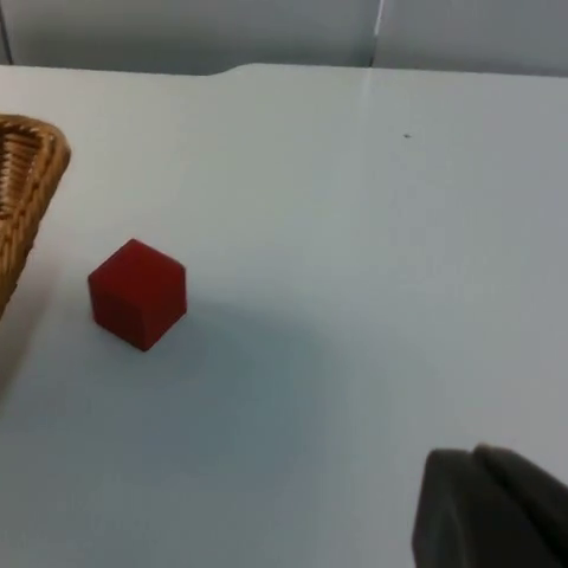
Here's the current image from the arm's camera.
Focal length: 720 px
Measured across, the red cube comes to 7 centimeters.
